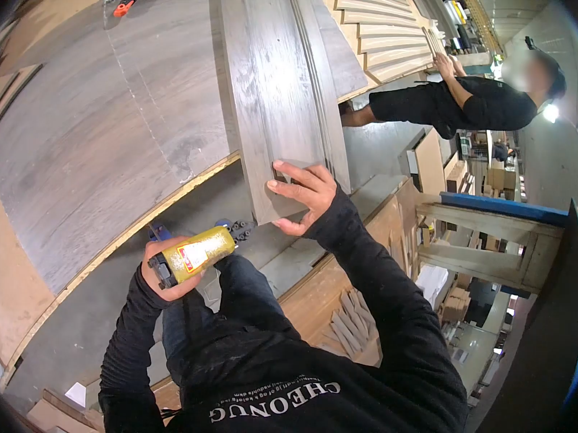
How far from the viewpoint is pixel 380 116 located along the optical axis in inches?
39.26

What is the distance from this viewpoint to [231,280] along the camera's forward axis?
2.143ft

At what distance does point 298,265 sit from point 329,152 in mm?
932

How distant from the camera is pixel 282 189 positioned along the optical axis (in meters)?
0.308

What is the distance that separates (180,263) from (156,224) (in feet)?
2.898

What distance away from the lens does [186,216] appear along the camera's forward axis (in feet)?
3.216

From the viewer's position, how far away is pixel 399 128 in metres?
1.946

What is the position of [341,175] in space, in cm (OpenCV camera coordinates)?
(9.5, -7.3, 39.0)

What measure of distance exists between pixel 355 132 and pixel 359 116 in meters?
0.557

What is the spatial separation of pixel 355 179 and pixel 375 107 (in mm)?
802

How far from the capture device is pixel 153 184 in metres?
0.241

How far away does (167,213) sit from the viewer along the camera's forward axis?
0.957 metres

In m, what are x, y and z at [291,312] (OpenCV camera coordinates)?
(0.014, 0.490, 1.061)

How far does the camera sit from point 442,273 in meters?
2.774

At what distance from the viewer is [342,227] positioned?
342 mm

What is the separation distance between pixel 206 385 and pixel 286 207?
34.0 cm

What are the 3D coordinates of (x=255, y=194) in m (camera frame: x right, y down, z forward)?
(-0.046, -0.030, 0.304)

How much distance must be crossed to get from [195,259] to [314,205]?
175 mm
